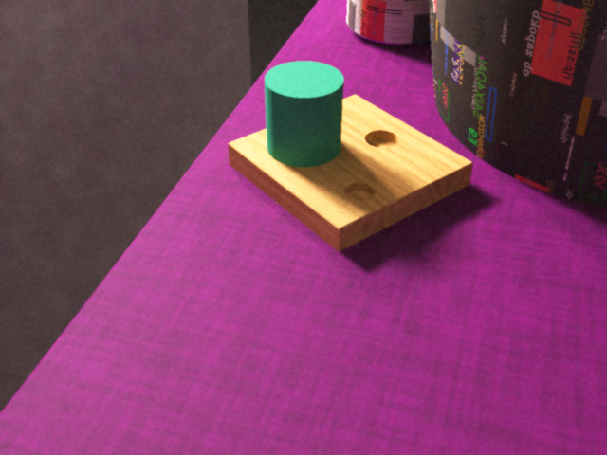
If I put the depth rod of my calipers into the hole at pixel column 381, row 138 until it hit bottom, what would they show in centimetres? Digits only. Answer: 0.5
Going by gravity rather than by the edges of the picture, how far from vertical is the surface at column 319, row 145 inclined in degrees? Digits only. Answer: 0
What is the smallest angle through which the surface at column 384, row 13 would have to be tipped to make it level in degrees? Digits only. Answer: 90
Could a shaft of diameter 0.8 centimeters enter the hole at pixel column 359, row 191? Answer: yes
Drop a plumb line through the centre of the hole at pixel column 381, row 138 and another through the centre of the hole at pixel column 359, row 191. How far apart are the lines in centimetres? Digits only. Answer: 4.5
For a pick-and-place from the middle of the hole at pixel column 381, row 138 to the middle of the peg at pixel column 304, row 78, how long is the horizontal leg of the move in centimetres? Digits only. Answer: 3.8
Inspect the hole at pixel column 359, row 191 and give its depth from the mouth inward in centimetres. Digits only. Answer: 0.4
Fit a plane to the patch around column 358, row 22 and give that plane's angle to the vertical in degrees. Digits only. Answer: 0
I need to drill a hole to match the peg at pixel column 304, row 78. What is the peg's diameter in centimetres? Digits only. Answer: 3.5
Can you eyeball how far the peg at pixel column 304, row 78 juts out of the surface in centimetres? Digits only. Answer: 3.5
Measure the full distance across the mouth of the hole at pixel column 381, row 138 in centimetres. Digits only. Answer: 1.6
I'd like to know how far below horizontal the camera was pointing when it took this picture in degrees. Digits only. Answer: 38
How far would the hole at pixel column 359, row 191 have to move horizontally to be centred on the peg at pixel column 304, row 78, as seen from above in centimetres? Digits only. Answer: 4.3
